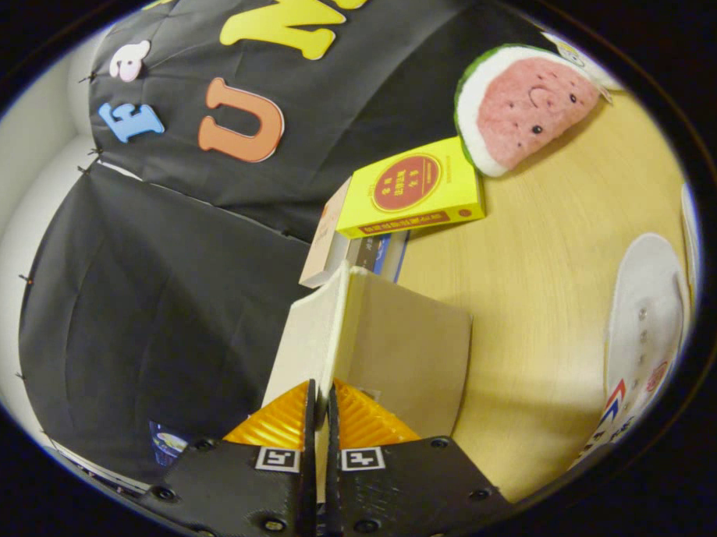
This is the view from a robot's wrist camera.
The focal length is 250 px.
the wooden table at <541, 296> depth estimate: 21cm
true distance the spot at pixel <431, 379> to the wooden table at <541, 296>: 15cm
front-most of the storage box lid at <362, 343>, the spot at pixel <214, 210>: The storage box lid at <362, 343>
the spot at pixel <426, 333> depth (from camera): 20cm
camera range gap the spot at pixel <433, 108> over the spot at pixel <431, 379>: 27cm
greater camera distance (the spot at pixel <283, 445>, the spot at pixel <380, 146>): The spot at pixel <380, 146>
